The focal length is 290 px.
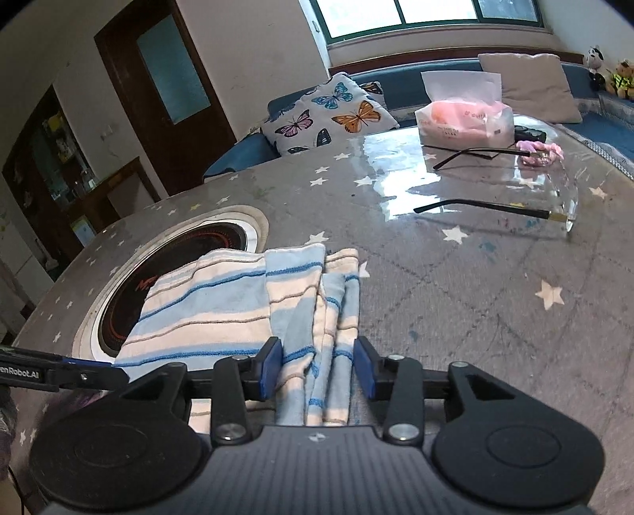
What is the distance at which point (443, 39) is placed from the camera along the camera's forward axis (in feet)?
5.256

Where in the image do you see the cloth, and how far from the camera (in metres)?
(246,309), 0.190 metres

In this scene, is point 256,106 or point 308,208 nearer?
point 308,208

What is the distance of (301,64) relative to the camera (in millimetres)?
1579

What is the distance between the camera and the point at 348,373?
0.154 metres

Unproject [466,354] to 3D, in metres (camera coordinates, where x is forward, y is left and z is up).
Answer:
(0.145, -0.082, -0.045)

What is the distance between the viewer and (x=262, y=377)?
0.313 feet

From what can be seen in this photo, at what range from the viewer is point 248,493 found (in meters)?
0.039

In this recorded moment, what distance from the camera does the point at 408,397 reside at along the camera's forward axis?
71 millimetres

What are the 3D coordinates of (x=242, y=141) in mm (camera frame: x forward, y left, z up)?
(1512, 435, 753)

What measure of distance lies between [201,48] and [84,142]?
1671 mm

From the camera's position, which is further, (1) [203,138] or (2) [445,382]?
(1) [203,138]

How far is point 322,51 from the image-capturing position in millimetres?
1611

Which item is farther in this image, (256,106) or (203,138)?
(203,138)

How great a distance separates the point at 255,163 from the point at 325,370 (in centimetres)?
144.3

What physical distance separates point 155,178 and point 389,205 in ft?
8.799

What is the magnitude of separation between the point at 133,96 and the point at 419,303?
2822mm

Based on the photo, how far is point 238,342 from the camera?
0.572 ft
